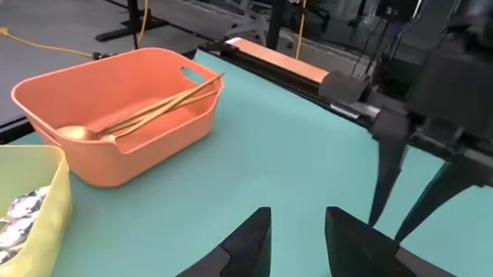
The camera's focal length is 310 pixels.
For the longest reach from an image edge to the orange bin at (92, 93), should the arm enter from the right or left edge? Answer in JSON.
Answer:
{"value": "right"}
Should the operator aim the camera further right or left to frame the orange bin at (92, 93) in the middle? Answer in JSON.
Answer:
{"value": "left"}
